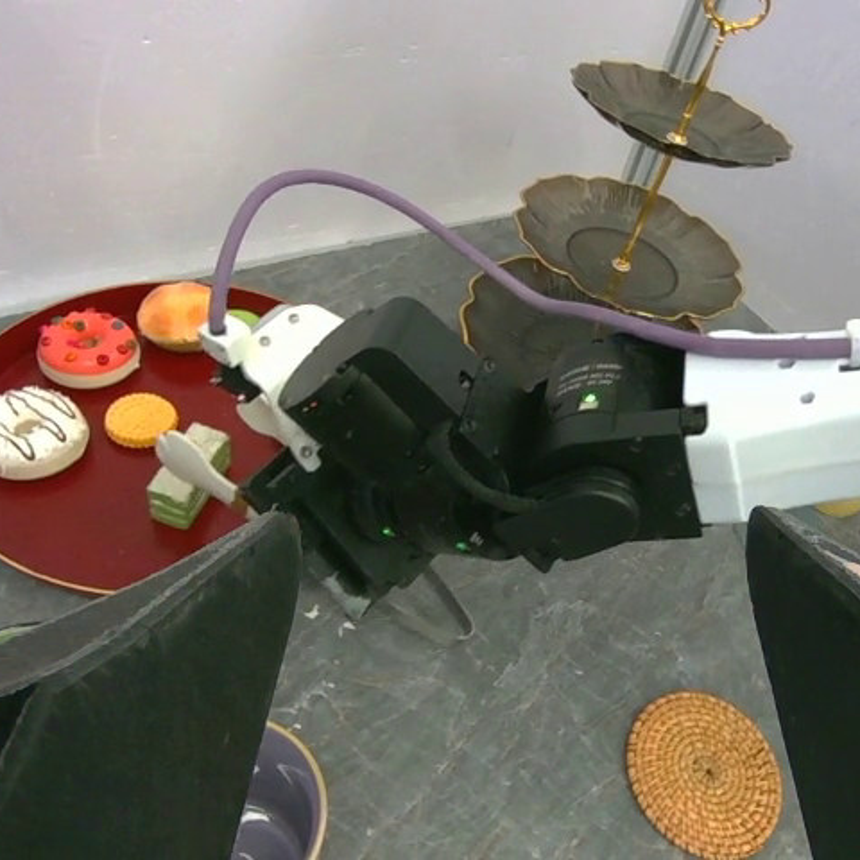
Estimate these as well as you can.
how much further forward from the fingertips to the round label at [590, 386] 12.5 cm
Does the extended centerline of the gripper come within 5.1 cm of the round label at [590, 386]? Reply YES or NO. NO
